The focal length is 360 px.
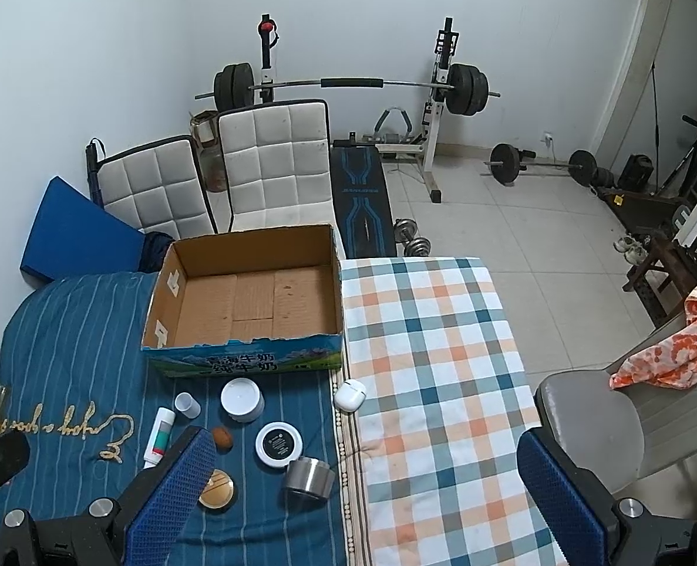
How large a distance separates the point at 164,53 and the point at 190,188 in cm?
94.8

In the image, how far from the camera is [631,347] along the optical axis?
56.26 inches

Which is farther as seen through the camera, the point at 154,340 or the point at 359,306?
the point at 359,306

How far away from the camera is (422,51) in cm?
184.3

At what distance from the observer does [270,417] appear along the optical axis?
1.773ft

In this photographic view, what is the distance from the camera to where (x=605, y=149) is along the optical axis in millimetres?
2260

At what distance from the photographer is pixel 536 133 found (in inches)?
90.12

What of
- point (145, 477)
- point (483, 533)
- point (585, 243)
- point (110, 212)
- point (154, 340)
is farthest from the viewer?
point (585, 243)

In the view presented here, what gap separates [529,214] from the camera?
2.06 meters

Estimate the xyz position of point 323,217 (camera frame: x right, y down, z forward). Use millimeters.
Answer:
(-92, -244, 1325)

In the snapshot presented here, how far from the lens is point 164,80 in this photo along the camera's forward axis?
140.7 cm

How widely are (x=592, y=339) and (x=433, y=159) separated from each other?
1425mm

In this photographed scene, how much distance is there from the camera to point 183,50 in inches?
60.91

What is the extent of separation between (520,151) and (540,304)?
1.36 m

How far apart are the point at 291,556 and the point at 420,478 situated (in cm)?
22.6

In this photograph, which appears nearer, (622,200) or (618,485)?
(618,485)

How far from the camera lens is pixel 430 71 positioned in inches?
76.53

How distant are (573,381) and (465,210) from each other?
4.495 feet

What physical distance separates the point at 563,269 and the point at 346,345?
165.6cm

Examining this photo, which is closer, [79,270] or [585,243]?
[79,270]

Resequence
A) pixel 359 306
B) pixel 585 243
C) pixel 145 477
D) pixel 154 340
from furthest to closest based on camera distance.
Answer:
pixel 585 243 → pixel 359 306 → pixel 154 340 → pixel 145 477

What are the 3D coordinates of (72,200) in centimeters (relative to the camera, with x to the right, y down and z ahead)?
(-79.0, -26.2, 80.0)

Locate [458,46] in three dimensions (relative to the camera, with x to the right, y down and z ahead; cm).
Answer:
(64.5, -148.1, 181.0)
